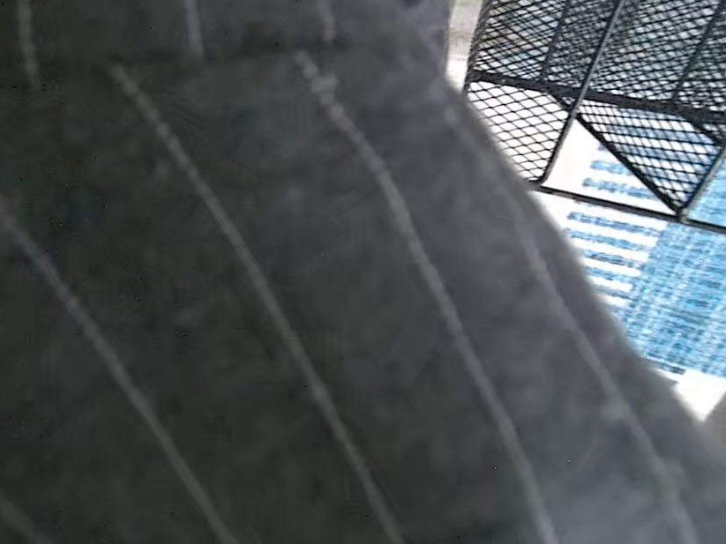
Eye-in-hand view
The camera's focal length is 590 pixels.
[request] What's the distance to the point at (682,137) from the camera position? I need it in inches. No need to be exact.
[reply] around 18 inches
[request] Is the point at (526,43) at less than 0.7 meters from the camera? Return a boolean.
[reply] true
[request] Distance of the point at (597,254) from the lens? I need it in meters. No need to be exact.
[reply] around 0.56 meters
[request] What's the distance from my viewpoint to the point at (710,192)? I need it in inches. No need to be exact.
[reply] around 20 inches
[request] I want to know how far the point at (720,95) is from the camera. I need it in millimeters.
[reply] around 448 millimeters
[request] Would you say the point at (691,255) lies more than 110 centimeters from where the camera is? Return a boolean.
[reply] false
